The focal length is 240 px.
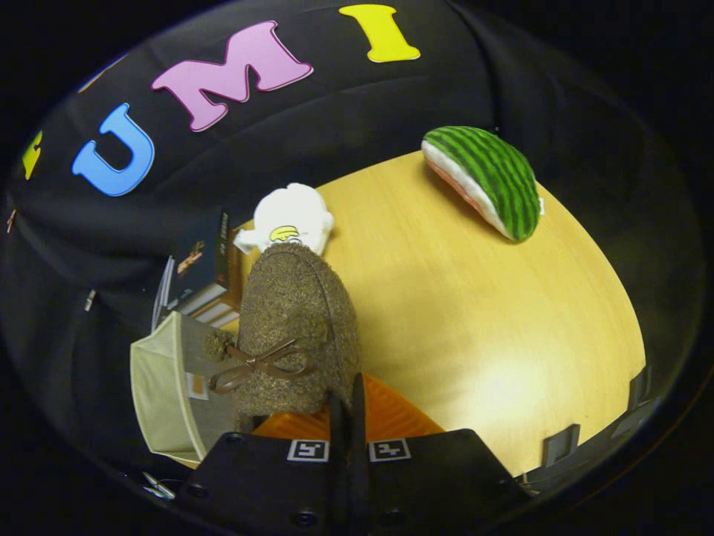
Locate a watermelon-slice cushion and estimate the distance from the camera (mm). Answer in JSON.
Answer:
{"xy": [486, 179], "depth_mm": 298}

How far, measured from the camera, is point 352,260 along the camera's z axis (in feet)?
1.469

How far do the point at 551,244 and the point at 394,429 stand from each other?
0.398 m

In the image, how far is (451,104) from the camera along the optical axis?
0.561 metres

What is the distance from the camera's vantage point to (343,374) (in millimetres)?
113

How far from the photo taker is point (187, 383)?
21.9 centimetres

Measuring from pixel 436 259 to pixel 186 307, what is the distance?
0.471 metres

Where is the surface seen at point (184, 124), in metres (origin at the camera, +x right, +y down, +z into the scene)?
(-0.455, -0.449, 0.409)

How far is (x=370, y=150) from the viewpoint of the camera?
0.663m

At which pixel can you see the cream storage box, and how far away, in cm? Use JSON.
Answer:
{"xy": [166, 386], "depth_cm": 30.3}

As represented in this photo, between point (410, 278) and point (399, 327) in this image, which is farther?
point (410, 278)

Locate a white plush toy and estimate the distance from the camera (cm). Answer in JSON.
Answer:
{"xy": [288, 217], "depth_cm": 41.3}

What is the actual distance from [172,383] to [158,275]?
0.677 m

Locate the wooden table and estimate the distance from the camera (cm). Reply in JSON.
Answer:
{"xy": [464, 312], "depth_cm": 31.4}

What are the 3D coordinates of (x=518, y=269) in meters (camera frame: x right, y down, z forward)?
(0.244, -0.001, 0.312)

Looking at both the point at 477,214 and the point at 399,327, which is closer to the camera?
the point at 399,327

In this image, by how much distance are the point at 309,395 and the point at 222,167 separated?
2.363 feet

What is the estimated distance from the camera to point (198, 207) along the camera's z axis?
63.8 centimetres

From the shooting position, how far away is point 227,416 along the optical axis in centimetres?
24.2

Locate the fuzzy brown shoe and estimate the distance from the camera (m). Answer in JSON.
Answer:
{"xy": [295, 327], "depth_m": 0.119}

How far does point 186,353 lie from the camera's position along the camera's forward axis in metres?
0.254

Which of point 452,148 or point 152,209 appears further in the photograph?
point 152,209
